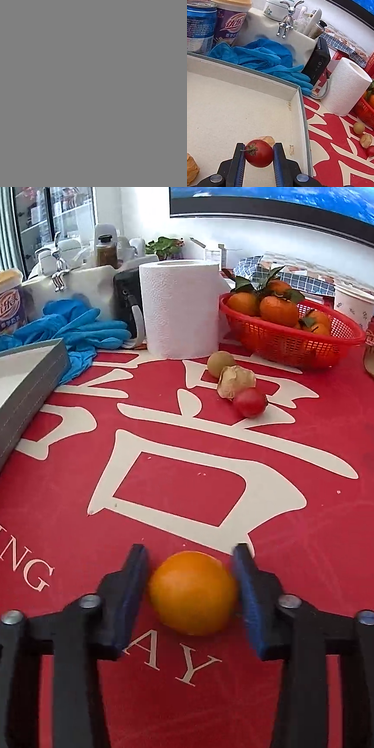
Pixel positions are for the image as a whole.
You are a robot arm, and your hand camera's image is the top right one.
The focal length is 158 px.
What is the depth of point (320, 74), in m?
0.307
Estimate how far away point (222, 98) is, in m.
0.223
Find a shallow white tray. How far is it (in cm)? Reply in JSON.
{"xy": [221, 66], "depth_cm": 23.5}
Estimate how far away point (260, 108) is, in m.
0.234
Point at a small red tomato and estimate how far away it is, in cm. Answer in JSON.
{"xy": [260, 153], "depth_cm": 10.6}
